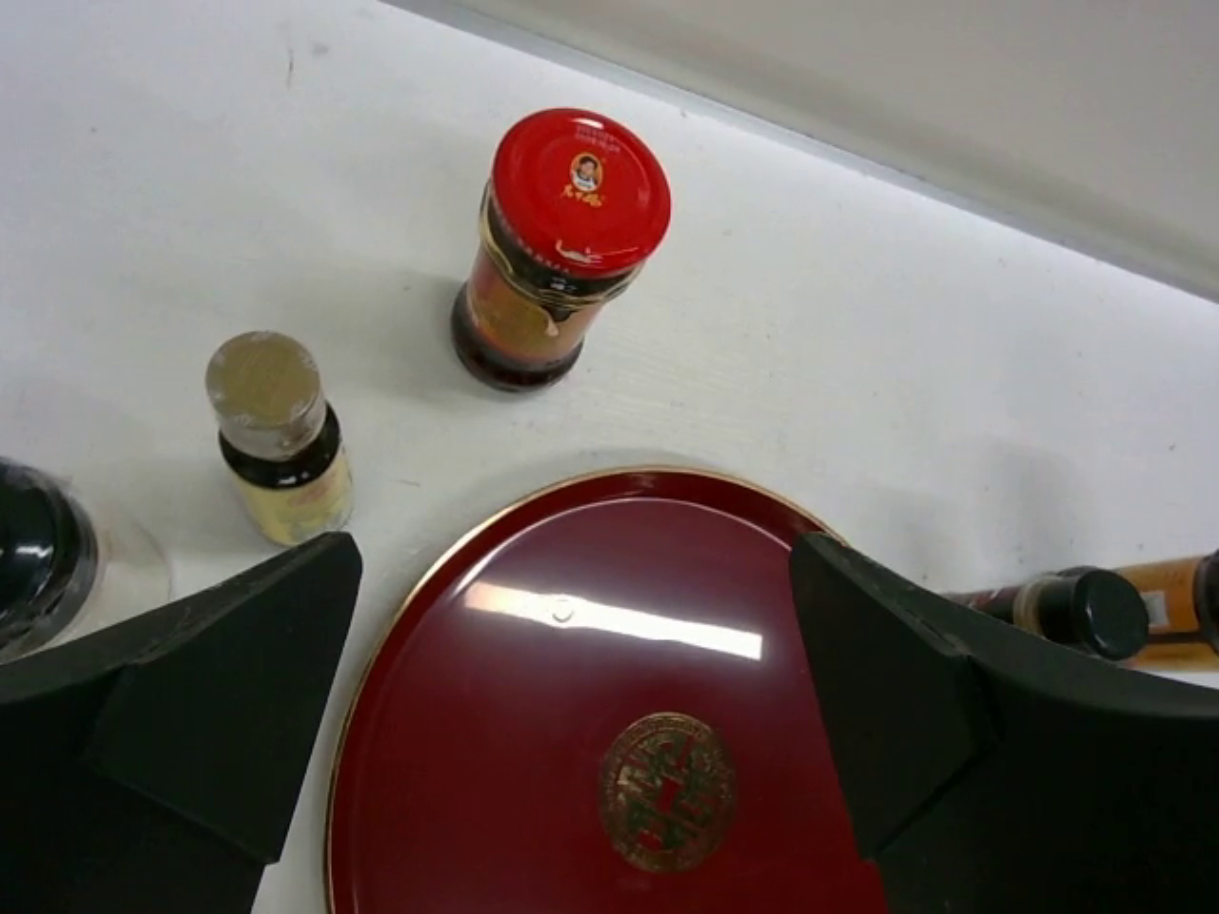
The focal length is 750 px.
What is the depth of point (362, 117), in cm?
39.2
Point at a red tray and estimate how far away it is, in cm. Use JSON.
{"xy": [585, 734], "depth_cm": 33.9}
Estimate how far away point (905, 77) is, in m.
0.460
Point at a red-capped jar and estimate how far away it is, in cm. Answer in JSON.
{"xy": [574, 223], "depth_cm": 25.4}
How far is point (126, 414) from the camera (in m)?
0.319
